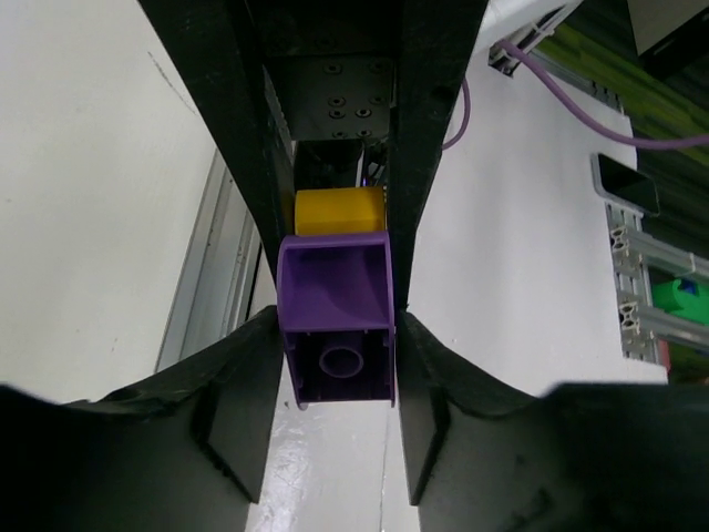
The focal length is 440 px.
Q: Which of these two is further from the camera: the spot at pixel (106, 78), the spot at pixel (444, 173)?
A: The spot at pixel (444, 173)
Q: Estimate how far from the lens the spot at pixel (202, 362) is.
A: 9.4 centimetres
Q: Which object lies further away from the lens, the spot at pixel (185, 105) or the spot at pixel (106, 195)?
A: The spot at pixel (185, 105)
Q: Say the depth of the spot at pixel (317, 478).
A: 37.1 centimetres
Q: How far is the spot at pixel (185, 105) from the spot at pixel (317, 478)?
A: 36.8 centimetres
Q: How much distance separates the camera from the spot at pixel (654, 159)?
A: 257.0 centimetres
